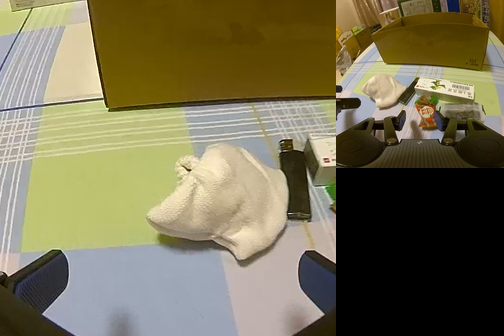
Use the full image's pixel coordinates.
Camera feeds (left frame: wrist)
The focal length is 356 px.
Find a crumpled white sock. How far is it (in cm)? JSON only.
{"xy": [221, 206], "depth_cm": 22.4}
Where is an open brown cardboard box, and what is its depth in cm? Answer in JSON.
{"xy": [255, 41], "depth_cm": 29.9}
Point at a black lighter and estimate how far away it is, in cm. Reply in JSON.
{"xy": [293, 181], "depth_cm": 28.3}
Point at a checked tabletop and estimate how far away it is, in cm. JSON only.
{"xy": [27, 198], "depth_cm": 27.7}
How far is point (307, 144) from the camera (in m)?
0.296
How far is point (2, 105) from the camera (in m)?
0.352
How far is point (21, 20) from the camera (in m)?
0.473
